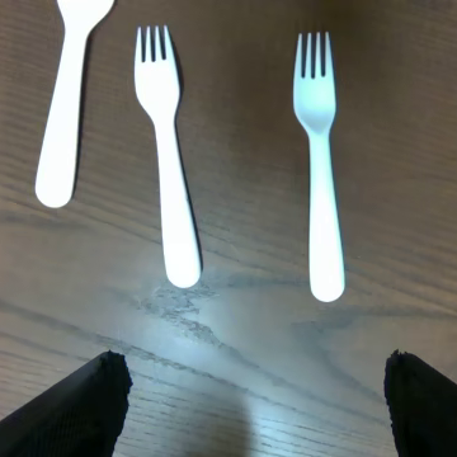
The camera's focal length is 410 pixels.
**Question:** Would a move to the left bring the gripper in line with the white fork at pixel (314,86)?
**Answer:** No

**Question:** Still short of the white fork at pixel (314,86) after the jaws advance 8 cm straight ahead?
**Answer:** Yes

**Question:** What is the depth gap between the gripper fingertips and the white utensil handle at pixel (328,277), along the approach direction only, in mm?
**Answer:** 153 mm

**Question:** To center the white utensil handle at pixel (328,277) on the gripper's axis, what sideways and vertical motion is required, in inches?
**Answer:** Right 1.9 in, then down 2.8 in

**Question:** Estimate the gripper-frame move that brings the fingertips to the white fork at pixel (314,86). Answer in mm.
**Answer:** Right 36 mm, then up 40 mm, then forward 187 mm

